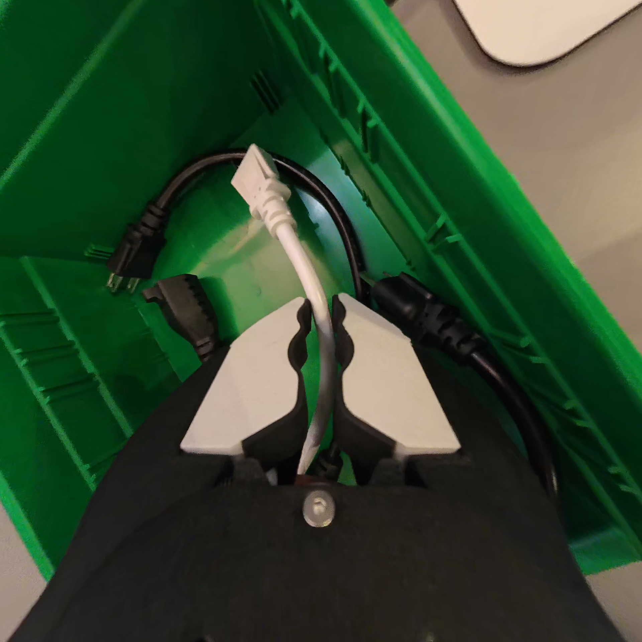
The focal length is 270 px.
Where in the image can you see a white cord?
(305, 274)

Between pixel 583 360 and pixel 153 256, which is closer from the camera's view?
pixel 583 360

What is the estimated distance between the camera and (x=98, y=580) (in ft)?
0.134

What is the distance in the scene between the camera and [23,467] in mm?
126

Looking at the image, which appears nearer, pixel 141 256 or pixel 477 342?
pixel 477 342

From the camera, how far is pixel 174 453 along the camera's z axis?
62 millimetres

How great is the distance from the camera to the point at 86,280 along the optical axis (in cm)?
19.0

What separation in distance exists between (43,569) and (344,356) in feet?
0.537

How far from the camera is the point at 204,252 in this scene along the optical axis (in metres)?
0.192

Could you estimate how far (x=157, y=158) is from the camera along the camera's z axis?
0.157 m

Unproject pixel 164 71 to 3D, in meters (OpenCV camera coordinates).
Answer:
(-0.071, -0.113, 0.123)

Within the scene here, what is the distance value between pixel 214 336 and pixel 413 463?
149 mm

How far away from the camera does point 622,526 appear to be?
10.3 centimetres

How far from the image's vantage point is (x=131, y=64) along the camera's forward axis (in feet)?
0.374

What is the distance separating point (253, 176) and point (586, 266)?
18.0 centimetres

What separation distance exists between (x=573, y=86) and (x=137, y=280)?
287mm

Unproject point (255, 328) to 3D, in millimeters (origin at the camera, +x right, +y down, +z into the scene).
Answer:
(-25, 3, 102)

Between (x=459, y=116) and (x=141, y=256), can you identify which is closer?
(x=459, y=116)
